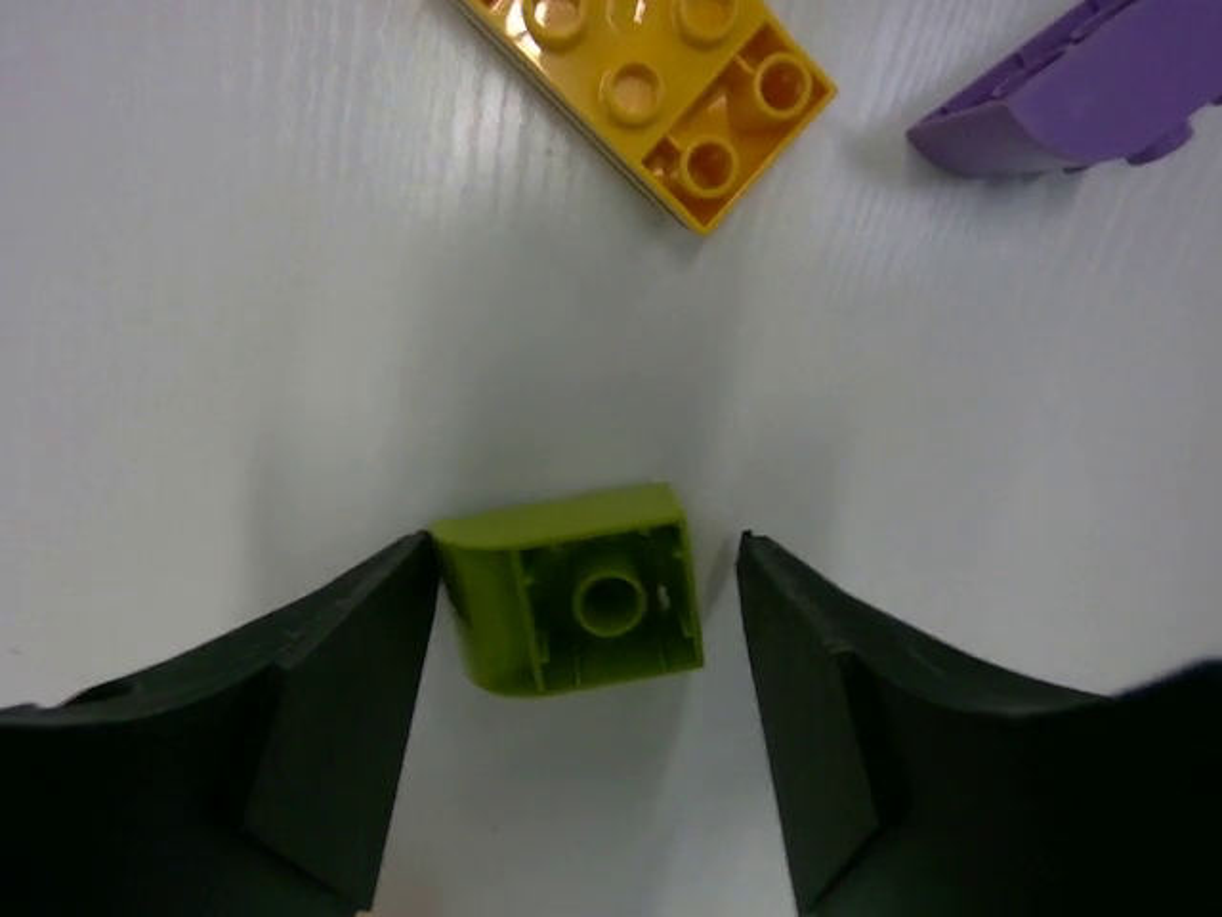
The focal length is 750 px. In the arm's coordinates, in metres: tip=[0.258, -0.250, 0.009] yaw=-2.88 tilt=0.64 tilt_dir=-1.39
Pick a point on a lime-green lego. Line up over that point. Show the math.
Lime-green lego: at (575, 595)
Going straight down, the gripper lands at: (584, 552)
Error right in the picture ≈ -0.002 m
Error up in the picture ≈ -0.001 m
Picture right, in the arm's axes = (cos(yaw), sin(yaw)) = (cos(-2.88), sin(-2.88)) = (-0.966, -0.259)
Picture up, in the arm's axes = (-sin(yaw), cos(yaw)) = (0.259, -0.966)
Move = error right × picture right + error up × picture up = -0.002 × (-0.966, -0.259) + (-0.001) × (0.259, -0.966) = (0.002, 0.001) m
New position = tip + move = (0.258, -0.250) + (0.002, 0.001) = (0.260, -0.249) m
Distance to move = √(0.002² + 0.001²) = 0.002 m
Lined up already (within 0.02 m)? 0.002 < 0.02, so yes
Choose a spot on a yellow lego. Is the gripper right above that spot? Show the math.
Yellow lego: at (659, 86)
Going straight down, the gripper lands at: (584, 552)
Error right in the picture ≈ 0.013 m
Error up in the picture ≈ 0.082 m
Picture right, in the arm's axes = (cos(yaw), sin(yaw)) = (cos(-2.88), sin(-2.88)) = (-0.966, -0.259)
Picture up, in the arm's axes = (-sin(yaw), cos(yaw)) = (0.259, -0.966)
Move = error right × picture right + error up × picture up = 0.013 × (-0.966, -0.259) + 0.082 × (0.259, -0.966) = (0.009, -0.083) m
New position = tip + move = (0.258, -0.250) + (0.009, -0.083) = (0.267, -0.333) m
Distance to move = √(0.009² + (-0.083)²) = 0.083 m
Lined up (within 0.02 m)? 0.083 ≥ 0.02, so no
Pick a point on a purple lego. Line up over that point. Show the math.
Purple lego: at (1079, 98)
Going straight down, the gripper lands at: (584, 552)
Error right in the picture ≈ 0.075 m
Error up in the picture ≈ 0.079 m
Picture right, in the arm's axes = (cos(yaw), sin(yaw)) = (cos(-2.88), sin(-2.88)) = (-0.966, -0.259)
Picture up, in the arm's axes = (-sin(yaw), cos(yaw)) = (0.259, -0.966)
Move = error right × picture right + error up × picture up = 0.075 × (-0.966, -0.259) + 0.079 × (0.259, -0.966) = (-0.052, -0.096) m
New position = tip + move = (0.258, -0.250) + (-0.052, -0.096) = (0.206, -0.346) m
Distance to move = √((-0.052)² + (-0.096)²) = 0.109 m
Lined up already (within 0.02 m)? 0.109 ≥ 0.02, so no
